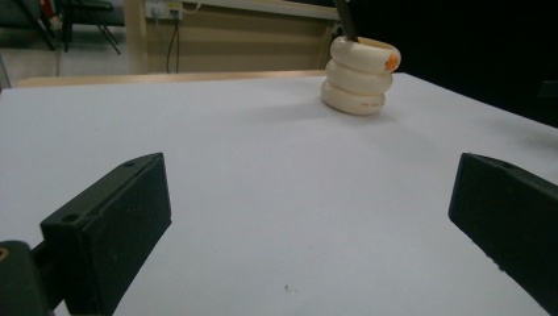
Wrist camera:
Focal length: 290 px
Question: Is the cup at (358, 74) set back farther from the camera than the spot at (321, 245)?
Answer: Yes

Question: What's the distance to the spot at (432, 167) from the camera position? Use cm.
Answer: Its depth is about 33.3 cm.

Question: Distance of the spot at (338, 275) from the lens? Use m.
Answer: Close to 0.185 m.

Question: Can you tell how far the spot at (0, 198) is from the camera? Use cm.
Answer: Depth: 19.3 cm.

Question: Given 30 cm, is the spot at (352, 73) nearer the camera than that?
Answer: No

